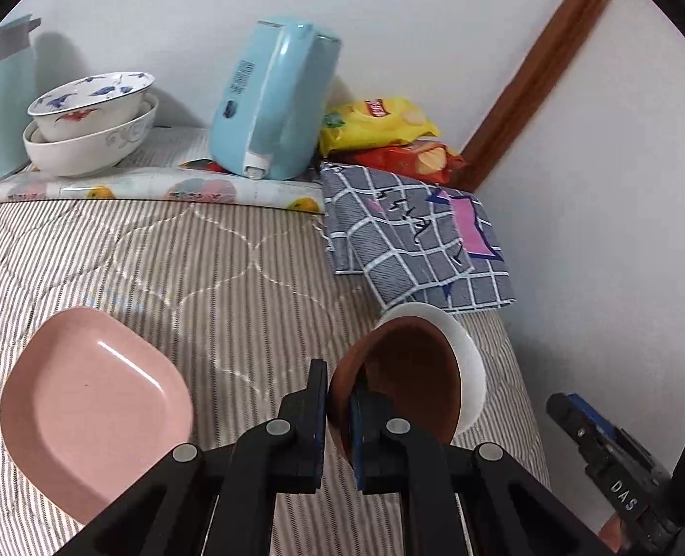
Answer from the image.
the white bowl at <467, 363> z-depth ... 10.2 inches
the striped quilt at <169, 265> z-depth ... 10.0 inches
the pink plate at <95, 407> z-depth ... 5.8 inches
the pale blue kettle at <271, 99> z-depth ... 9.1 inches
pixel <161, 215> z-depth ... 11.0 inches
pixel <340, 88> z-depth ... 16.7 inches
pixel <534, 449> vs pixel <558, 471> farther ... Pixel <558, 471>
